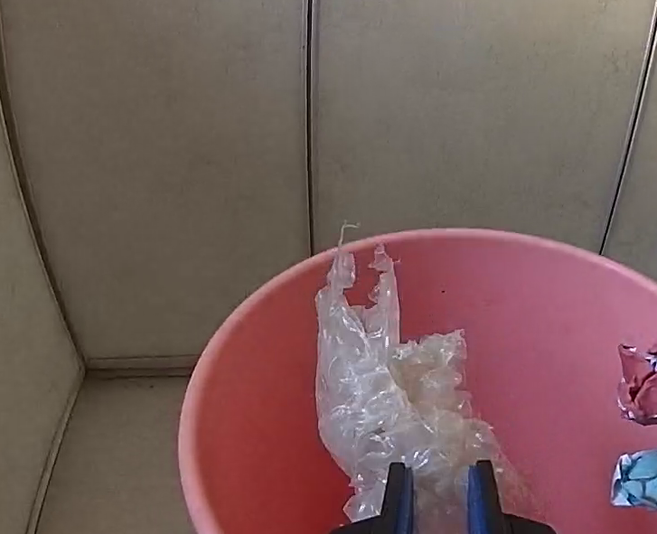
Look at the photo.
Input: Let me know the depth of the point at 531,57. I need it in m.
Output: It's 0.567m away.
Input: Ranking the pink bucket near 267,433 and the point at 633,174 by distance from the camera, which comes out farther?
Output: Looks like the point at 633,174.
Input: How far back from the lens is the point at 255,60 in m?
Output: The camera is 0.578m from the point at 255,60.
Input: If I'm looking through this camera, how far away is the point at 44,355 in m?
Output: Its depth is about 0.699m.
Input: For this image, determine the depth of the point at 283,302. I need it in m.
Output: Estimated at 0.239m.
Input: Quick one: depth of the point at 208,483 in m?
Output: Depth: 0.159m.
Input: For this image, determine the depth of the point at 629,52. I need it in m.
Output: I'd say 0.552m.
